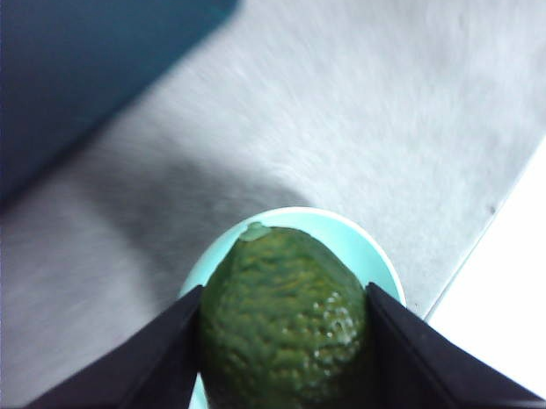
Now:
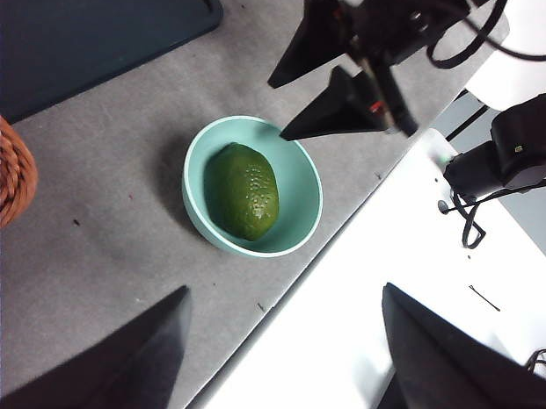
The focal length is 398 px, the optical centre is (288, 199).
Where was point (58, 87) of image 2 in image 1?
out of view
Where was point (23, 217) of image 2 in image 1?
out of view
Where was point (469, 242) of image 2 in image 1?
out of view
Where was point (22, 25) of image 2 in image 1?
out of view
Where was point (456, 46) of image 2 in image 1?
out of view
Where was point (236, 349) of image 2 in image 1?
out of view
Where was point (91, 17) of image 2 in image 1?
[30, 54]
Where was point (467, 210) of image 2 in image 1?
out of view
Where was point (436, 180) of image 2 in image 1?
out of view
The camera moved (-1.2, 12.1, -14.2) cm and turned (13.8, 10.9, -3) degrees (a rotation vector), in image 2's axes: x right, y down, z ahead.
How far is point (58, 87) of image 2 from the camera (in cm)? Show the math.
Same point in image 1: out of view, so can't triangulate
Estimated depth ≈ 31.4 cm
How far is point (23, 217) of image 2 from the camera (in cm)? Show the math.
Same point in image 1: out of view, so can't triangulate
Estimated depth ≈ 27.5 cm
